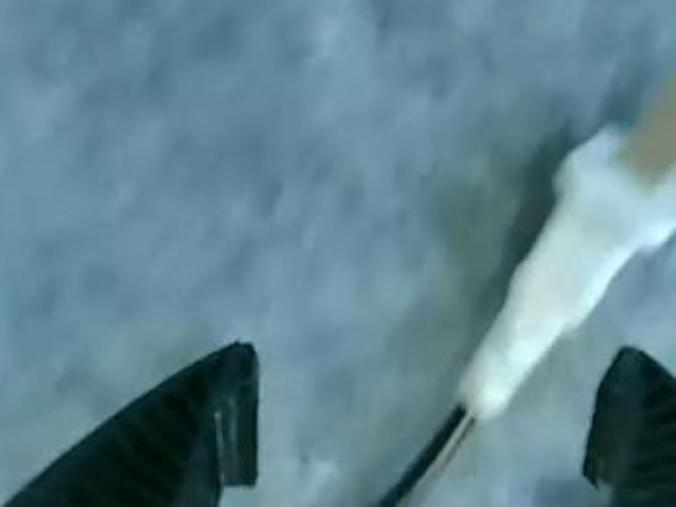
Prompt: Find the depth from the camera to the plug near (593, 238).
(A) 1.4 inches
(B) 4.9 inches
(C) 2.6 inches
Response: B

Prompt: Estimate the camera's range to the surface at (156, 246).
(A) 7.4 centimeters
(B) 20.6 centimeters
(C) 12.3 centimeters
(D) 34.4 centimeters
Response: C

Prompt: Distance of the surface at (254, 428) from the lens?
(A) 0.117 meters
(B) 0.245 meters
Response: A

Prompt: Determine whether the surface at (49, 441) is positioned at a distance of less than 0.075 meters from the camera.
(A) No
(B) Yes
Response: A

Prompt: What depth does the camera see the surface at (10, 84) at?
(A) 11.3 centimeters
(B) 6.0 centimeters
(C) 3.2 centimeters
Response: A

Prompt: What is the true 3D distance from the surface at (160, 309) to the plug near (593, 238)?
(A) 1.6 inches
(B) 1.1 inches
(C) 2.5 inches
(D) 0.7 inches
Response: C

